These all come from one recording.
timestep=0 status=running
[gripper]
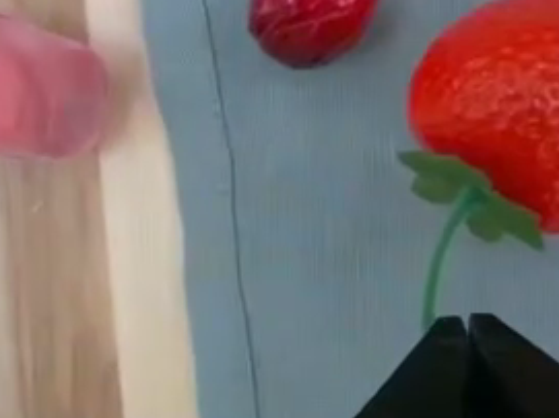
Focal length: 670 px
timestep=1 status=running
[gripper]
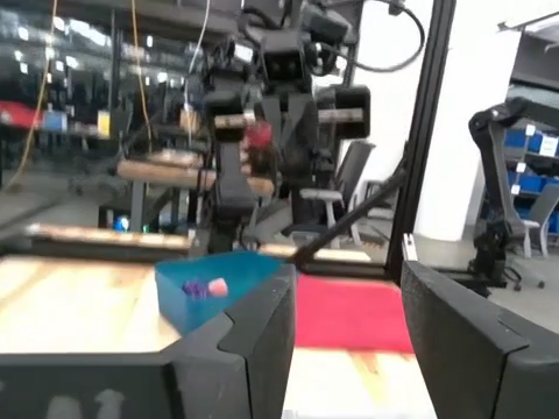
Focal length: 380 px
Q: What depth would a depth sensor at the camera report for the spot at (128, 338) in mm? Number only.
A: 483
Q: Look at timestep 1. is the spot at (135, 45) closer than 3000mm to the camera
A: no
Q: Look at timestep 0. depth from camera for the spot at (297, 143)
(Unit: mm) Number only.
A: 135
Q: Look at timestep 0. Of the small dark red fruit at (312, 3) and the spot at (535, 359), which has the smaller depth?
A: spot at (535, 359)
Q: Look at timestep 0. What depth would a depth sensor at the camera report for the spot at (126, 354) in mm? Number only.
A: 158
